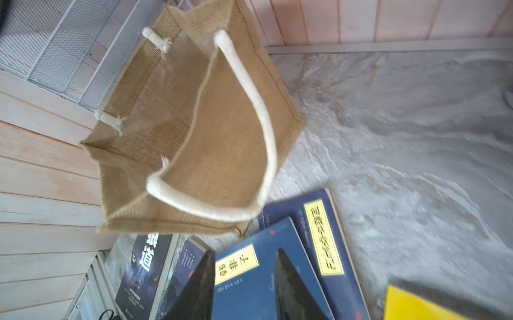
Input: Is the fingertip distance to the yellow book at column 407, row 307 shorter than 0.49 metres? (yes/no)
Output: Yes.
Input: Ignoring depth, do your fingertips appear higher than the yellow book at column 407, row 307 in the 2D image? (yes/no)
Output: Yes.
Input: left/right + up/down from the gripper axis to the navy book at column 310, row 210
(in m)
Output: Right by 0.099 metres, down by 0.107 metres.
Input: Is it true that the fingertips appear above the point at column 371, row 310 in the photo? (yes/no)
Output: Yes.
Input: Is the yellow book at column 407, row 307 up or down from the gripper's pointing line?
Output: Down.
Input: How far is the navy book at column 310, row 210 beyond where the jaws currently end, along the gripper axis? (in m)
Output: 0.156 metres.
